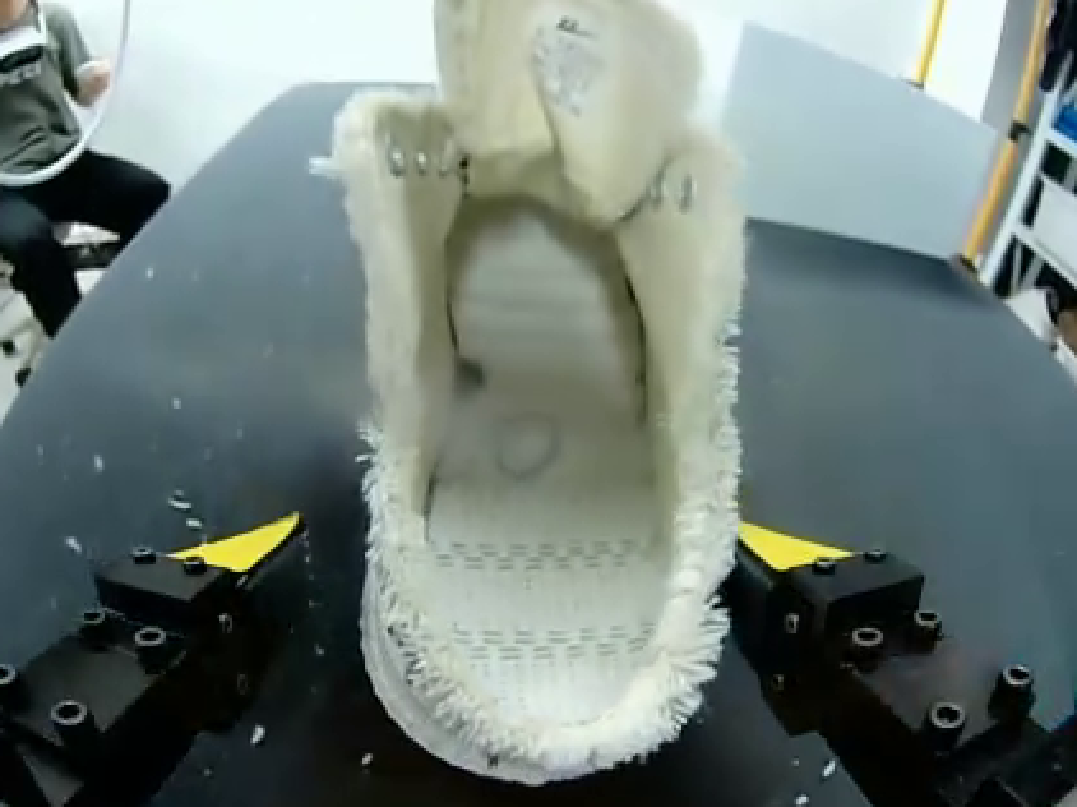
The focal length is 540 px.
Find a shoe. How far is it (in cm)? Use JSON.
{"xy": [539, 499], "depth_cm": 14.2}
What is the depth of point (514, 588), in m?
0.12
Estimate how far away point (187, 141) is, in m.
1.38
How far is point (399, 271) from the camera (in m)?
0.11
